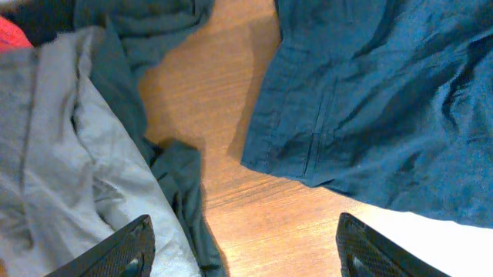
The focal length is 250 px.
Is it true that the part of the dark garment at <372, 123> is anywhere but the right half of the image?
no
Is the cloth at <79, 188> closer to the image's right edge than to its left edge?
no
